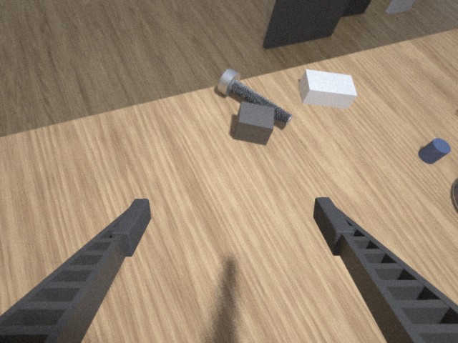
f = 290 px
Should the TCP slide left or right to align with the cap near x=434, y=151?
It's right for the cap near x=434, y=151.

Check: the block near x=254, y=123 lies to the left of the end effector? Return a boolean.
false

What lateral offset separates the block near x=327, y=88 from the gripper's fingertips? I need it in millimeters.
121 millimeters to the right.

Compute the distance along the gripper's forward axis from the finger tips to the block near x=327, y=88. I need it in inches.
9.7 inches more.

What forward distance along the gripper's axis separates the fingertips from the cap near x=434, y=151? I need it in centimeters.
Something like 20.1 centimeters.

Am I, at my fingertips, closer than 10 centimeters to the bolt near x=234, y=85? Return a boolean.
false

